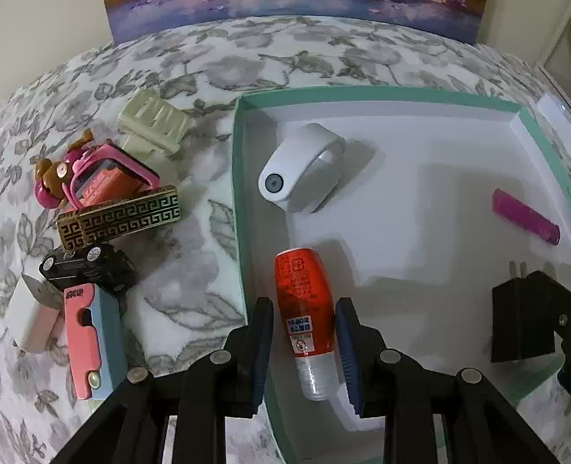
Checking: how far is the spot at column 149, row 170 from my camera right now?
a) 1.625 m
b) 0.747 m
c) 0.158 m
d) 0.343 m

c

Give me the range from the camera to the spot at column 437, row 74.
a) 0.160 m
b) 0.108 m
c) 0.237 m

c

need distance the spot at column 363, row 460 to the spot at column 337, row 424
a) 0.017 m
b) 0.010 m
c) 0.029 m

c

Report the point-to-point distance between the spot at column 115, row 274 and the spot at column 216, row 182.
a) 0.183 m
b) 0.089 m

b

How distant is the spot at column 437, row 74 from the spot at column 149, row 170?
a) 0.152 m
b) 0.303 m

b

